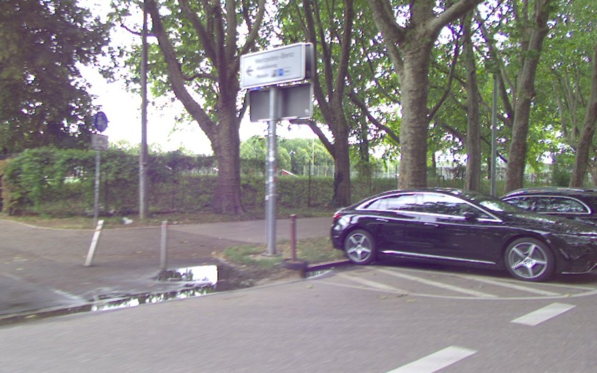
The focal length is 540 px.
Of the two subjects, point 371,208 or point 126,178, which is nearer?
point 371,208

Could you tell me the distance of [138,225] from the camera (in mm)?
15535

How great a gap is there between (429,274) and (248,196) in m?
15.8

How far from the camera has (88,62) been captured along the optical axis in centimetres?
2292

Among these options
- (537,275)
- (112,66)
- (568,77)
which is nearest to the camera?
(537,275)

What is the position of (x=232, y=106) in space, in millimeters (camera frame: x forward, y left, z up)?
(19313, 2380, 2764)

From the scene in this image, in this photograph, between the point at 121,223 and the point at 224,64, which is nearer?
the point at 121,223

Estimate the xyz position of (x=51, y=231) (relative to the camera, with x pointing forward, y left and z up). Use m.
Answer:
(13.23, 6.35, -1.14)

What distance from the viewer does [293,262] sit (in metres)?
10.3

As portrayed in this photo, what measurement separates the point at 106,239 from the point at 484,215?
317 inches

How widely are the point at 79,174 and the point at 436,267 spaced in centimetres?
1138

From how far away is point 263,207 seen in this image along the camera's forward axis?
22.7 metres

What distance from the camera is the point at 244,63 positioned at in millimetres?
11786

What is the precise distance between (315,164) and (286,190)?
9.63 ft

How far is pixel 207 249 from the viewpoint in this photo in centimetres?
1185

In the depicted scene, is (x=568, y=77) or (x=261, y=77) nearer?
(x=261, y=77)

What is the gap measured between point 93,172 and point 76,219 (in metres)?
1.58

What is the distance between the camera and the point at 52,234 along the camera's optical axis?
1278 centimetres

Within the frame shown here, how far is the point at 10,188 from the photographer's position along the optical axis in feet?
53.5

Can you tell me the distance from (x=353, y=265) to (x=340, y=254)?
86 centimetres

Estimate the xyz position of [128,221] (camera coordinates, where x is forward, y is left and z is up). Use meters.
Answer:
(15.88, 5.13, -1.04)

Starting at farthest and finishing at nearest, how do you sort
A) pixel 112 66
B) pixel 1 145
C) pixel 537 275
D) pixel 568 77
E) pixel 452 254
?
pixel 568 77
pixel 112 66
pixel 1 145
pixel 452 254
pixel 537 275

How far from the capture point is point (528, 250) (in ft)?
31.6
